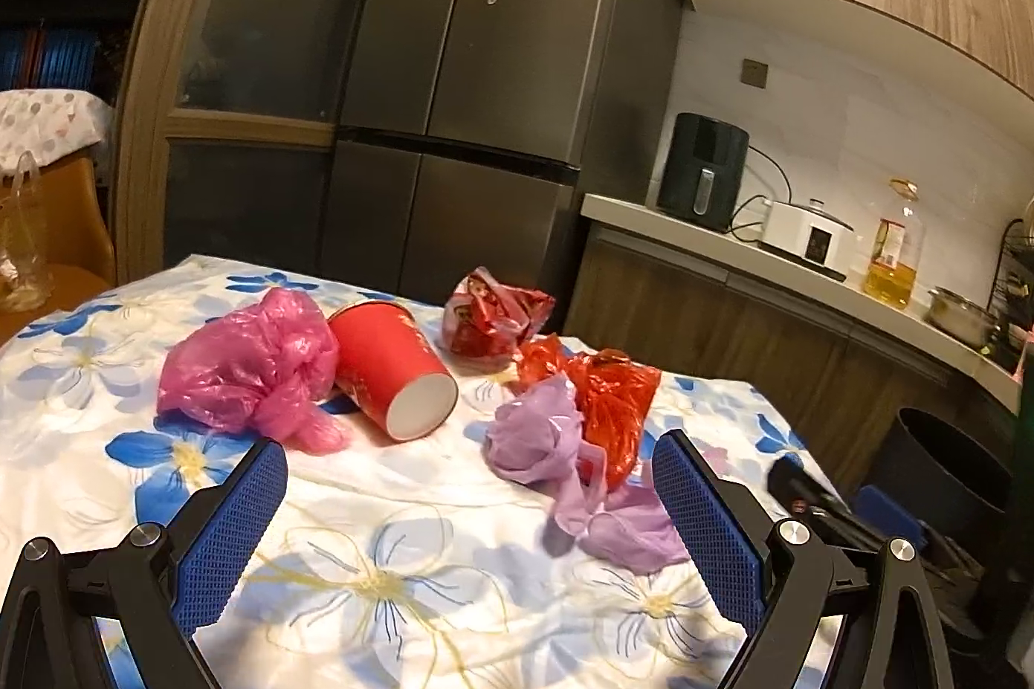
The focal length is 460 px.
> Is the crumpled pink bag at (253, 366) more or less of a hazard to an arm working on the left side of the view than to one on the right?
more
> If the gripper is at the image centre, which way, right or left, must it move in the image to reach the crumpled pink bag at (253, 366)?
left
